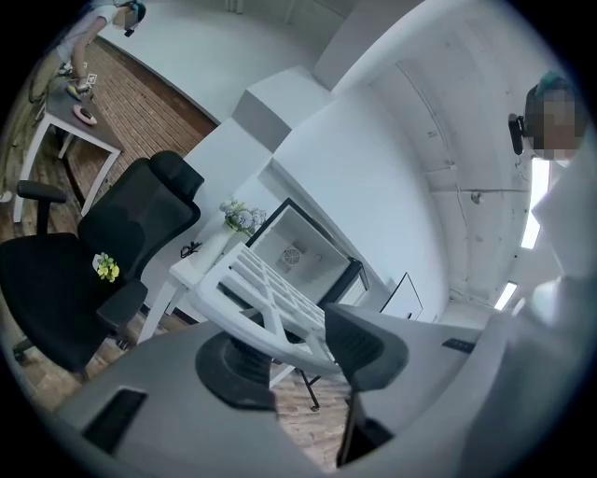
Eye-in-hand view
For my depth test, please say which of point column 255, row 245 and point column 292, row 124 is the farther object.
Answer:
point column 292, row 124
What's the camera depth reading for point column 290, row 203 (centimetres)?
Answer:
55.3 centimeters
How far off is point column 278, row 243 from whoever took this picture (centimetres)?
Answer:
74.4 centimeters
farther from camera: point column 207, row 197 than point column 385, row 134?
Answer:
no
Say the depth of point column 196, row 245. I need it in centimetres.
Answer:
62.4 centimeters
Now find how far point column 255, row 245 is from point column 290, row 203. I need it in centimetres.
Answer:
21.8 centimeters
